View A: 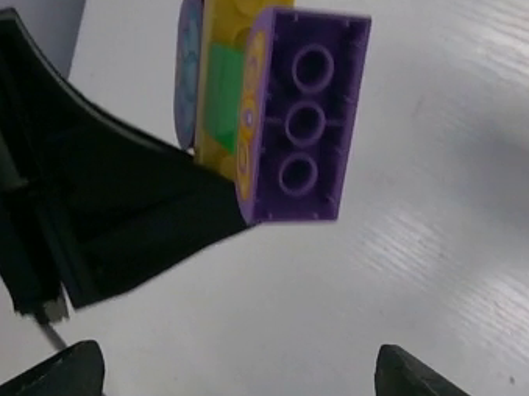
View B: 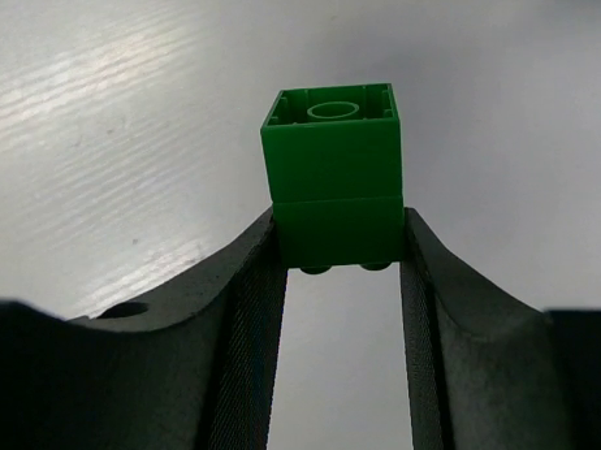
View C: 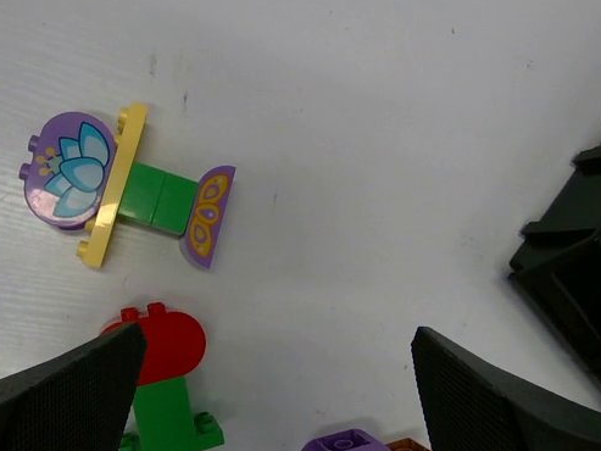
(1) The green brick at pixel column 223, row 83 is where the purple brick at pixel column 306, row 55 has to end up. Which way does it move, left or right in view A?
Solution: Left.
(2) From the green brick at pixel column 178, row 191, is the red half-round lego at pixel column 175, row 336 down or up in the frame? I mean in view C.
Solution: Down.
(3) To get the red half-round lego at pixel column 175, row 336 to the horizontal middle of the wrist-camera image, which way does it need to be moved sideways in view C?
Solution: Right.
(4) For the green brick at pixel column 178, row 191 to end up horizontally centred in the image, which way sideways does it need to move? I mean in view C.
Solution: Right.
